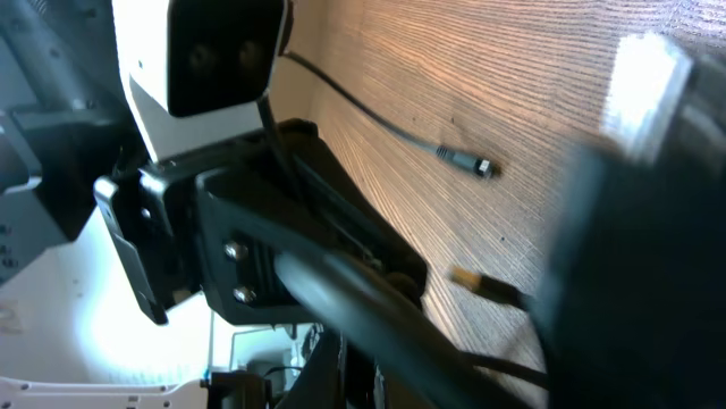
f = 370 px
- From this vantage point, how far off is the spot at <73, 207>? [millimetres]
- 192 millimeters
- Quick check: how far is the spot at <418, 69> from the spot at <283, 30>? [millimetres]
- 217 millimeters
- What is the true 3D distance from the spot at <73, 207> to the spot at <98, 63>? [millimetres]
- 79 millimeters
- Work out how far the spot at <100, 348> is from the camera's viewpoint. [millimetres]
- 2557 millimeters
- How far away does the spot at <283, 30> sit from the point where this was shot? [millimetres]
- 130 millimeters
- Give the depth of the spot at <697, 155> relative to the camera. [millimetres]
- 126 millimeters
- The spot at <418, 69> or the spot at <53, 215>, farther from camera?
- the spot at <418, 69>
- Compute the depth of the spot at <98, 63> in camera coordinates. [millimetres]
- 163 millimeters
